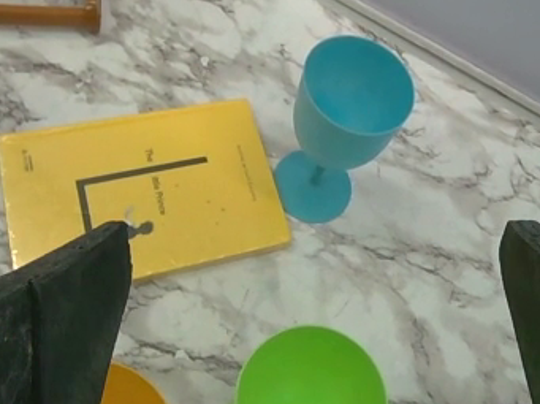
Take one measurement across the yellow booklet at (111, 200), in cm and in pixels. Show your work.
Actual span ≈ 21.4 cm
Endpoints: (7, 216), (272, 176)
Span in pixels = √((272 − 7)² + (216 − 176)²) = 268 px
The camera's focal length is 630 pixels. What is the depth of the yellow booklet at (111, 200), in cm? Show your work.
Distance = focal length × actual span ÷ span in pixels = 630 × 21.4 ÷ 268 = 50.3 cm
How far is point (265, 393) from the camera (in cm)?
39.2
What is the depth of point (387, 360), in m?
0.519
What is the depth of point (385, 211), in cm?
58.7
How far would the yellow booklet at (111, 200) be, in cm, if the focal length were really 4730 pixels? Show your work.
Distance = focal length × actual span ÷ span in pixels = 4730 × 21.4 ÷ 268 = 377.7 cm
